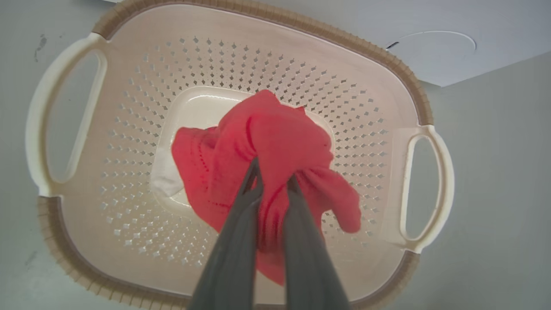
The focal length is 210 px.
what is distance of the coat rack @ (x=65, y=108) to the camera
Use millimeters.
not in view
